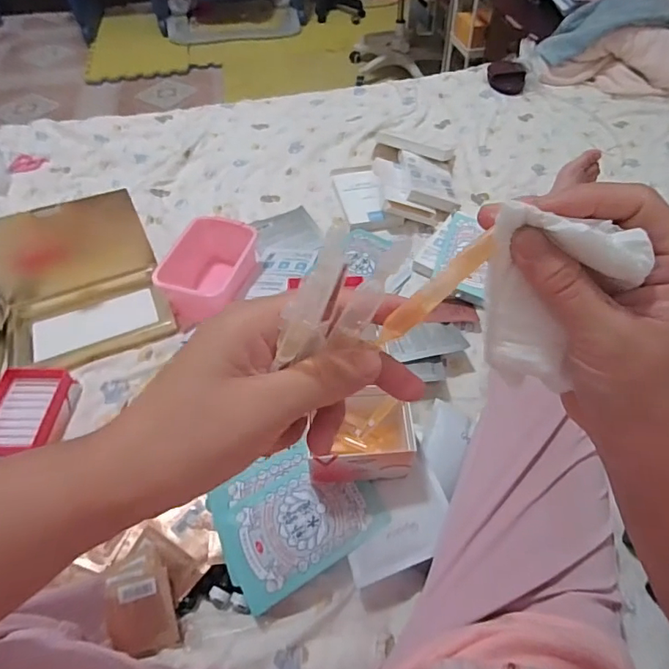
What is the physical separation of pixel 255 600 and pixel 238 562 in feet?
0.134

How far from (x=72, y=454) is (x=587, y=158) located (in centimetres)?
92.7

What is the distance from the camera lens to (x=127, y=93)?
2228 mm

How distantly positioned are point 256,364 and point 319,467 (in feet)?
1.224

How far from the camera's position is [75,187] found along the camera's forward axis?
1.006 meters

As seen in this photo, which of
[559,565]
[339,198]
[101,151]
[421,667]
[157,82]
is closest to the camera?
[421,667]

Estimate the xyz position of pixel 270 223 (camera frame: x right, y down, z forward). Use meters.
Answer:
(-0.116, -0.211, 0.905)

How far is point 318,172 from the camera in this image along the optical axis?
1006 mm

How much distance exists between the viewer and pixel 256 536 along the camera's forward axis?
0.559m

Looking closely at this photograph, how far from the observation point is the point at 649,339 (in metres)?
0.170

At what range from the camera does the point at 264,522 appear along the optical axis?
0.566 metres

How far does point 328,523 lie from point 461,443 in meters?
0.187

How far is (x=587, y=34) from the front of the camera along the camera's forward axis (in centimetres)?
115.4

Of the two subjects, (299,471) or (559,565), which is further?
(299,471)

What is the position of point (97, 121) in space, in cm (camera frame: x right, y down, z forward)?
(-55.5, -50.9, 116.2)

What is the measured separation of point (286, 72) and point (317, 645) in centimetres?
245.6

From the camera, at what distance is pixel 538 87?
1190 mm

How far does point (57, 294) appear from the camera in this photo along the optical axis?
2.636 feet

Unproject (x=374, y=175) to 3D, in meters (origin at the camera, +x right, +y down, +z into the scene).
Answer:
(0.082, -0.317, 0.929)

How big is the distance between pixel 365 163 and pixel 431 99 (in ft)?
1.077

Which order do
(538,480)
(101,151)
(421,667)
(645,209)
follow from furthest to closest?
1. (101,151)
2. (538,480)
3. (421,667)
4. (645,209)

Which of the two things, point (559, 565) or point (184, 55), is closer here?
point (559, 565)

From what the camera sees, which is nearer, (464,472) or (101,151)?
(464,472)
